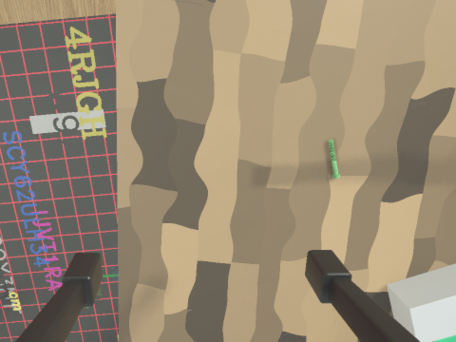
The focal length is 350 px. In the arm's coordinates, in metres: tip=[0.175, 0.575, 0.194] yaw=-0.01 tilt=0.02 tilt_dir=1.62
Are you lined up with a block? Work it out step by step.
Block: pixel (443, 300)
Going straight down, the gripper lands at: (194, 185)
Offset right in the picture ~ 0.164 m
Offset up in the picture ~ -0.071 m
Picture right, in the arm's axes = (cos(yaw), sin(yaw)) = (cos(-0.01), sin(-0.01)) = (1.000, -0.010)
Picture up, in the arm's axes = (-sin(yaw), cos(yaw)) = (0.010, 1.000)
Move = offset right * picture right + offset up * picture up = 0.164 * (1.000, -0.010) + (-0.071) * (0.010, 1.000) = (0.163, -0.073) m
Goal = tip + move = (0.175, 0.575) + (0.163, -0.073) = (0.338, 0.502) m
Length of the move = sqrt(0.163**2 + (-0.073)**2) = 0.179 m
Lined up (within 0.02 m)? 0.179 >= 0.02, so no
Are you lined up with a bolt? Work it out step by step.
Bolt: pixel (333, 160)
Going straight down, the gripper lands at: (194, 185)
Offset right in the picture ~ 0.090 m
Offset up in the picture ~ 0.018 m
Picture right, in the arm's axes = (cos(yaw), sin(yaw)) = (cos(-0.01), sin(-0.01)) = (1.000, -0.010)
Picture up, in the arm's axes = (-sin(yaw), cos(yaw)) = (0.010, 1.000)
Move = offset right * picture right + offset up * picture up = 0.090 * (1.000, -0.010) + 0.018 * (0.010, 1.000) = (0.090, 0.017) m
Goal = tip + move = (0.175, 0.575) + (0.090, 0.017) = (0.265, 0.592) m
Length of the move = sqrt(0.090**2 + 0.017**2) = 0.092 m
Lined up (within 0.02 m)? 0.092 >= 0.02, so no
